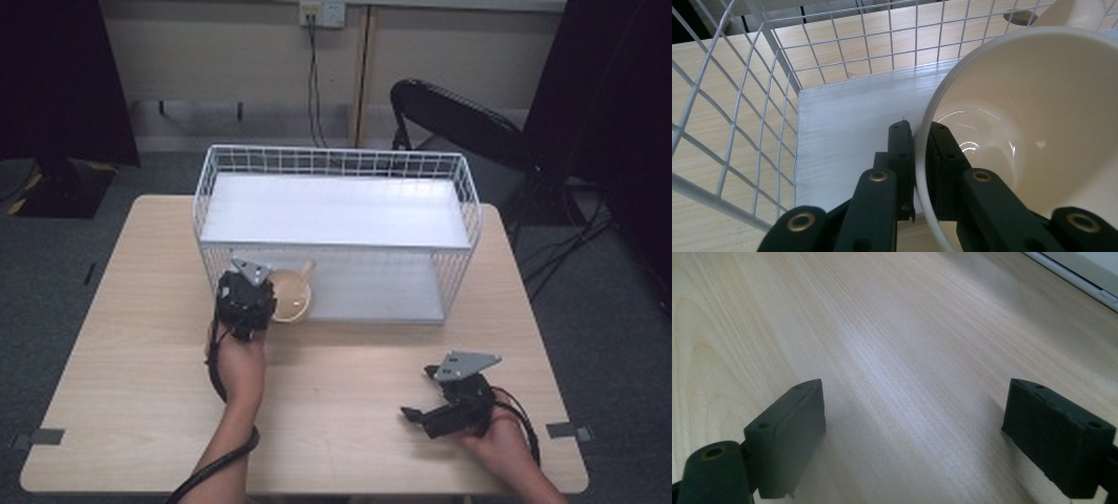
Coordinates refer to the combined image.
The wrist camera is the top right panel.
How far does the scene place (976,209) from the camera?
2.41 inches

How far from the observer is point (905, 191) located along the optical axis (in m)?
0.079

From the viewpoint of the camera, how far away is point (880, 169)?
2.96 inches

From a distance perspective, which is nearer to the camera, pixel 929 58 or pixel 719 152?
pixel 719 152

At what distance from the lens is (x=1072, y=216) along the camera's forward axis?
0.187ft

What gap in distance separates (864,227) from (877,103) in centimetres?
17.6

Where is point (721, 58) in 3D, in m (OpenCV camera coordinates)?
(-0.232, -0.091, 0.301)

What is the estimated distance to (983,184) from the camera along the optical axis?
67 mm

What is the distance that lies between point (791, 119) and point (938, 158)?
7.75 inches

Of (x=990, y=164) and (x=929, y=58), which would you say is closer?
(x=990, y=164)

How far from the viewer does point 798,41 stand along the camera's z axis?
0.317 m

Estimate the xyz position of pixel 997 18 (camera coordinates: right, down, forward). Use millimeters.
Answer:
(148, -156, 328)

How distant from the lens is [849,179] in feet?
0.575

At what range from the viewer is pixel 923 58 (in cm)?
27.3

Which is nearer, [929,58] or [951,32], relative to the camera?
[929,58]

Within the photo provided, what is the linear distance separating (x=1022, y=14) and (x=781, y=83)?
0.338 meters

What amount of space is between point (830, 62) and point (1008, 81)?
21.8cm
